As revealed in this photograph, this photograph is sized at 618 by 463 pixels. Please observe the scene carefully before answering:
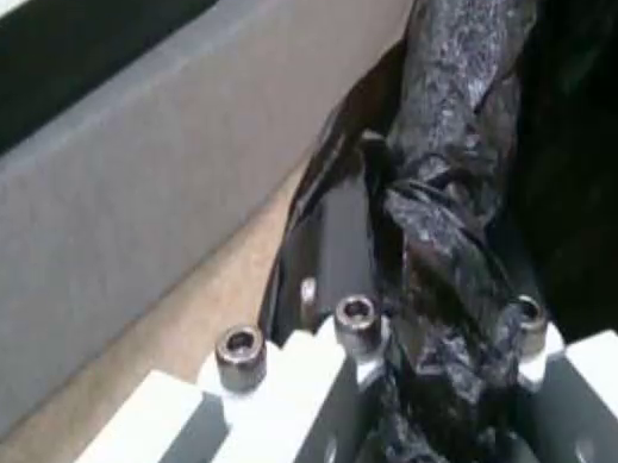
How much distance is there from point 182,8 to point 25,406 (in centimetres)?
29.1

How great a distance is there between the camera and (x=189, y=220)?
597mm

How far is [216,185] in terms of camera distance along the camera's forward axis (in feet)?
2.006

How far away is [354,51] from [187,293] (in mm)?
339

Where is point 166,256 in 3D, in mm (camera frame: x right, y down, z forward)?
(-137, 17, 586)

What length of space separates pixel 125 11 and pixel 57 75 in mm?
71

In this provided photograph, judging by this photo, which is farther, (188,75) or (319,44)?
(319,44)

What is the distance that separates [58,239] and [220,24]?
21.0cm

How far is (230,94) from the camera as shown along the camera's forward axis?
23.29 inches

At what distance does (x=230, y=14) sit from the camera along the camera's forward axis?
0.580m

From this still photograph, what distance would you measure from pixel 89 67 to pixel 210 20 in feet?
0.428

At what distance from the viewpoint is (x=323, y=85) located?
2.379ft

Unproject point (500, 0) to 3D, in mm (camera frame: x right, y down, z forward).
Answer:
(40, -36, 115)

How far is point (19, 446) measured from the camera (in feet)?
1.696

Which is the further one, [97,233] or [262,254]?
[262,254]

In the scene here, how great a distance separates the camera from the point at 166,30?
1.748 feet

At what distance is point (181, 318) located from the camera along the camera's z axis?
0.589 m

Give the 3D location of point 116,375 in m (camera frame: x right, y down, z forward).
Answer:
(-0.173, 0.096, 0.554)

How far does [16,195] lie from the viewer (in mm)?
454

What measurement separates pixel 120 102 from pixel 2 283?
137 millimetres
